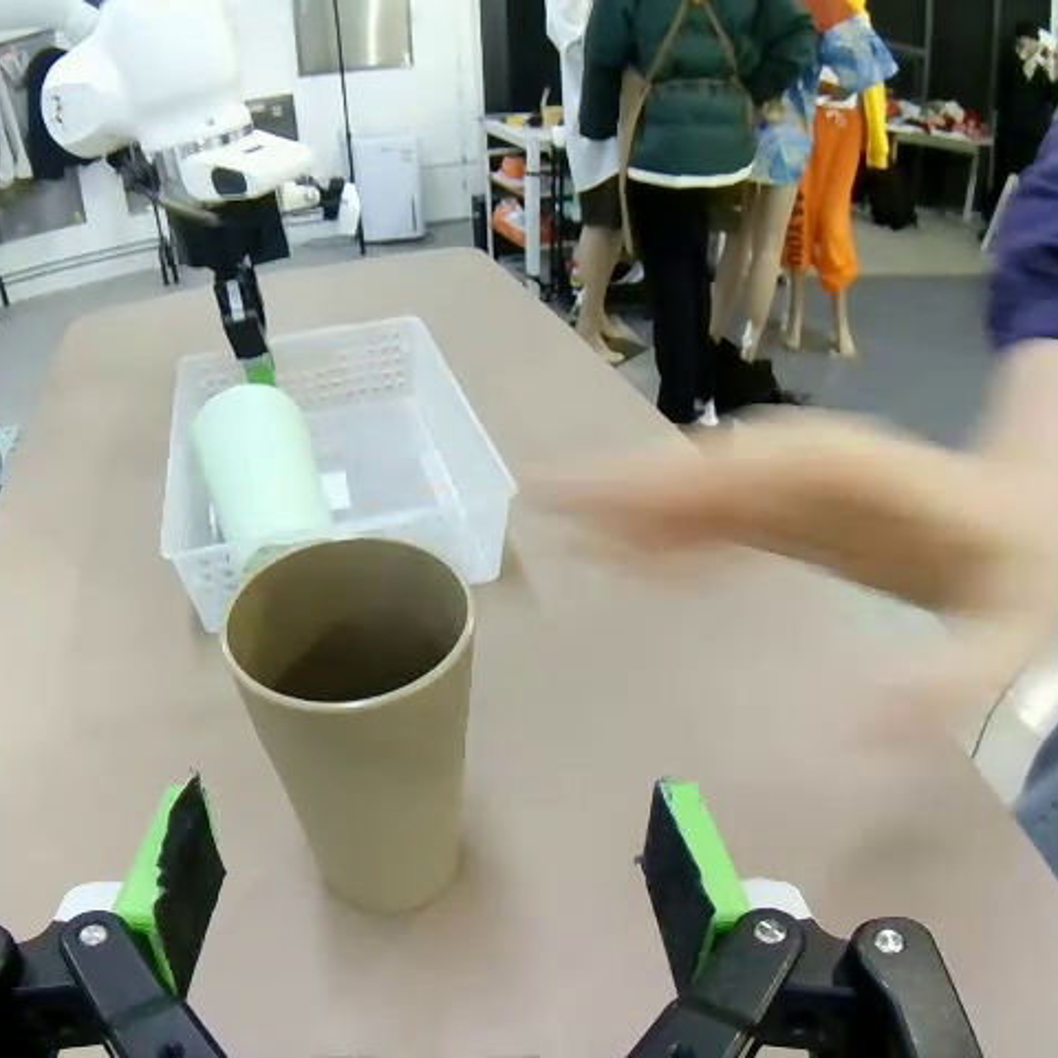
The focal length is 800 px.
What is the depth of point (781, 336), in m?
2.79
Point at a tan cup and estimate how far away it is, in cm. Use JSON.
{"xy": [351, 638], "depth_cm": 32.1}
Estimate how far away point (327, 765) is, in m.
0.26
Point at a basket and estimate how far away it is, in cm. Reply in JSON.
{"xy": [413, 472], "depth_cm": 62.7}
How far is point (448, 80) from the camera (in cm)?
363.6
